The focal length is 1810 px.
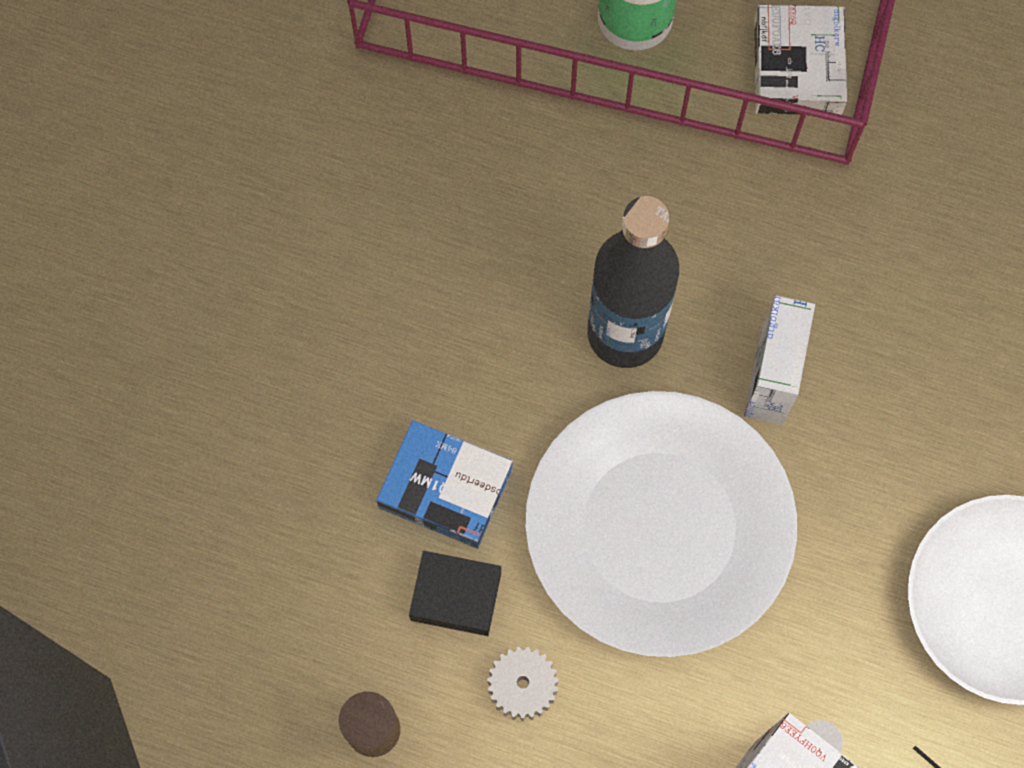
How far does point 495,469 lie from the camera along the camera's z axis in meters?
1.346

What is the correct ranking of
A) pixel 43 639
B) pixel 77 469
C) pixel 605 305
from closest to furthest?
pixel 43 639 → pixel 605 305 → pixel 77 469

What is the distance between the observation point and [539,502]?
1346 mm

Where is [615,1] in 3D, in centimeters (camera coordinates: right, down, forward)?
(8.1, -29.9, 141.8)

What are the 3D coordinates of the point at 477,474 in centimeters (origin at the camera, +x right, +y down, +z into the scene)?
(-2.6, 6.7, 134.5)

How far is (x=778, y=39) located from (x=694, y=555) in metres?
0.423

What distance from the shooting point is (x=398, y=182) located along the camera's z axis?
1.445 meters

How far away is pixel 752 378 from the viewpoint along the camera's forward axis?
4.531 ft

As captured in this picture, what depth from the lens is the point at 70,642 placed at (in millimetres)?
1336

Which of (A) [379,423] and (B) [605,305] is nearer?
(B) [605,305]

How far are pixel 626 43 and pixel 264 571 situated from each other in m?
0.514

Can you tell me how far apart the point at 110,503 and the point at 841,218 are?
61.0 centimetres

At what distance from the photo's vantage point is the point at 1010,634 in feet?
4.372

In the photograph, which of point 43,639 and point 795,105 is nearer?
point 43,639

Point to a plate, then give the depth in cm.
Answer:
[661,524], 135.7 cm

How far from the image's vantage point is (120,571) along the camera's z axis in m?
1.352

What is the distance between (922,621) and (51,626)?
640 mm

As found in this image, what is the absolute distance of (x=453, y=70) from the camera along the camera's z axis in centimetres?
147.0

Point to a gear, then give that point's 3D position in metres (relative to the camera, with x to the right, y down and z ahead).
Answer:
(516, 672), at (0.003, 0.208, 1.309)
